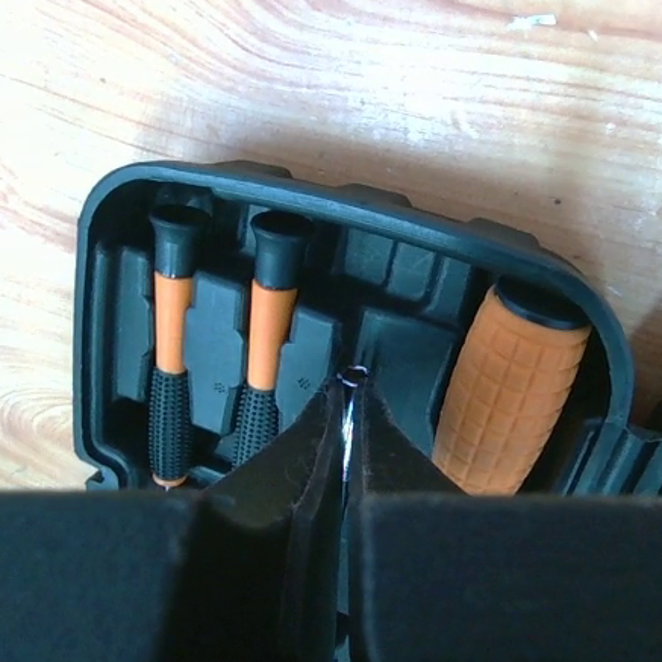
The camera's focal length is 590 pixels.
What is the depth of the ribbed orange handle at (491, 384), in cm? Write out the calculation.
Real size ~ 2.6 cm
Edges: (453, 370), (561, 411)
Size in pixels = sqrt((561 - 453)**2 + (411 - 370)**2) = 116 px
Distance from the camera = focal length * real size / size in pixels = 590 * 2.6 / 116 = 13.2 cm
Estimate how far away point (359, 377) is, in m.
0.146
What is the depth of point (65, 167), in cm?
18.4
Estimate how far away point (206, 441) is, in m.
0.196
